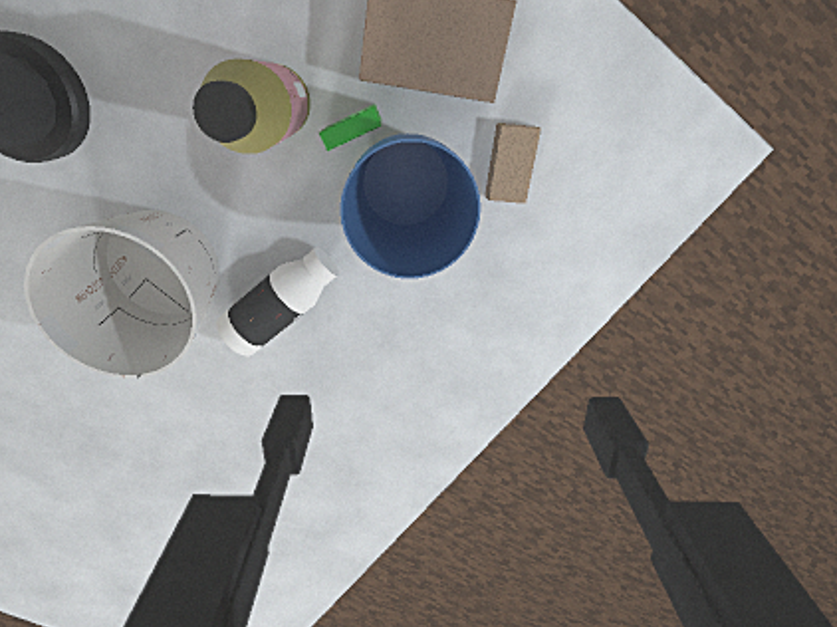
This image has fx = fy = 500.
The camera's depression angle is 65 deg.
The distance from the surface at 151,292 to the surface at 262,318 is 4.6 inches.
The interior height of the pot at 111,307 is 3.5 inches.
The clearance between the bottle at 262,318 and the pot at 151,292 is 0.5 inches.
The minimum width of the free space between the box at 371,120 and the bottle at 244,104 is 0.6 inches.
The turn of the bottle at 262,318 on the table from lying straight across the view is 38 deg.
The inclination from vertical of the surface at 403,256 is 3 deg.
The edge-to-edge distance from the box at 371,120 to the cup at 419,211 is 0.3 inches.
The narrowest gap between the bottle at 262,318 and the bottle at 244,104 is 3.4 inches.
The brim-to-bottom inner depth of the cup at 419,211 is 3.9 inches.
